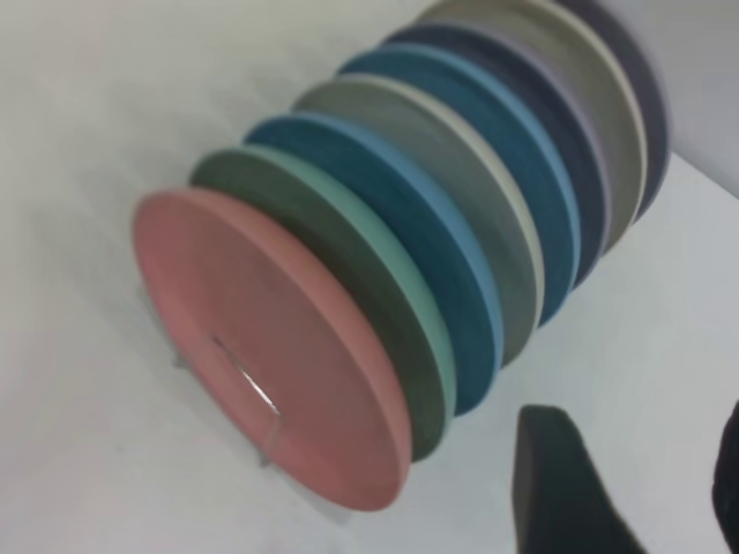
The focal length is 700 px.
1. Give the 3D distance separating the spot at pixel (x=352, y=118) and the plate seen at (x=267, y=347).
0.127 meters.
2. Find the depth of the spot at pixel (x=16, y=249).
0.457 meters.
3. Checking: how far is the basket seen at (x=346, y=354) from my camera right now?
No basket in this image.
